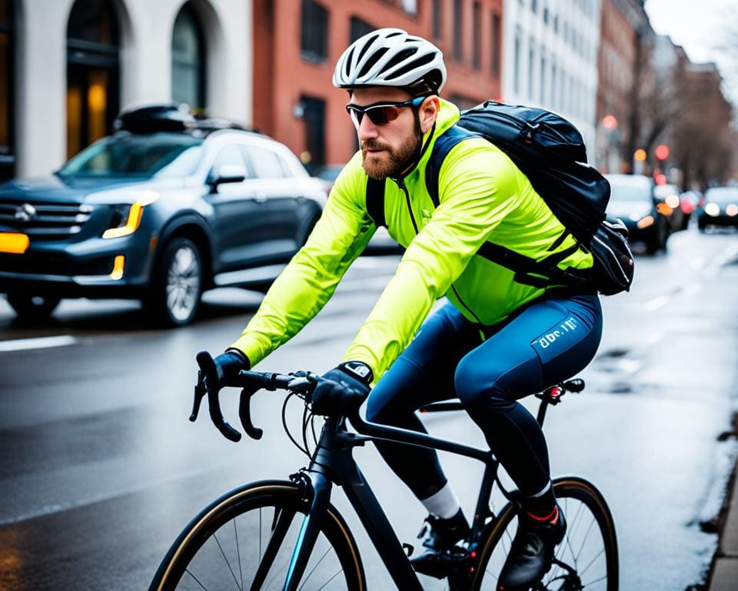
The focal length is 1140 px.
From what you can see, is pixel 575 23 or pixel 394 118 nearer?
pixel 394 118

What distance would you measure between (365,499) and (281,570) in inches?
10.7

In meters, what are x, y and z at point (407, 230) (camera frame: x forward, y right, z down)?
(3.23, 0.11, -0.18)

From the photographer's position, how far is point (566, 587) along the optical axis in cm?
372

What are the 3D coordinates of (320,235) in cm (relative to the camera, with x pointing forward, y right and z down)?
(324, -14, -17)

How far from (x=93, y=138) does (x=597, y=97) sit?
5380 cm

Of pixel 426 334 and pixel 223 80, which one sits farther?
pixel 223 80

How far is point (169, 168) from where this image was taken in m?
11.5

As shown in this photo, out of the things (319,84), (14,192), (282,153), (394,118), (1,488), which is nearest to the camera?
(394,118)

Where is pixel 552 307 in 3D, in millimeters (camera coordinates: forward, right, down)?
(3303, 533, 35)

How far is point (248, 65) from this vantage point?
25844 millimetres

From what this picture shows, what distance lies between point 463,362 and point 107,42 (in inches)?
766

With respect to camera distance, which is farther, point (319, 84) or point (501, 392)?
point (319, 84)

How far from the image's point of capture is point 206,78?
81.8 ft

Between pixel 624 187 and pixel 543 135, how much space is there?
23.1m

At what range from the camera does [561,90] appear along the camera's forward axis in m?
59.7

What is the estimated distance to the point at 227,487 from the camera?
5.43 metres

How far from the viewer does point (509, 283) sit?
3.28 m

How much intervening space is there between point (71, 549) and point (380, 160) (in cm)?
238

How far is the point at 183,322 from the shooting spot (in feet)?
36.2

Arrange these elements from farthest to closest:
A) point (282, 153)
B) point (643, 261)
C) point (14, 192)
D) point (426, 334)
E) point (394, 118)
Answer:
point (643, 261) → point (282, 153) → point (14, 192) → point (426, 334) → point (394, 118)

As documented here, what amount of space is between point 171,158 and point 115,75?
422 inches

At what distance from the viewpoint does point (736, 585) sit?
420cm
